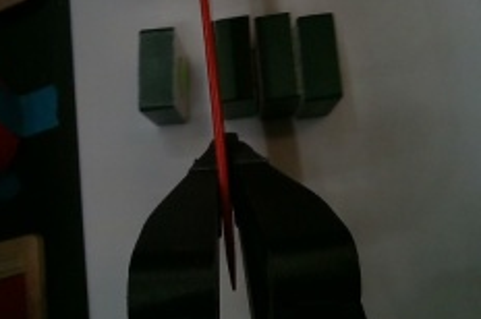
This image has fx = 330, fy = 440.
[request] Would the sushi roll make it through a 50 millimetres-wide passage?
A) Yes
B) No
[reply] A
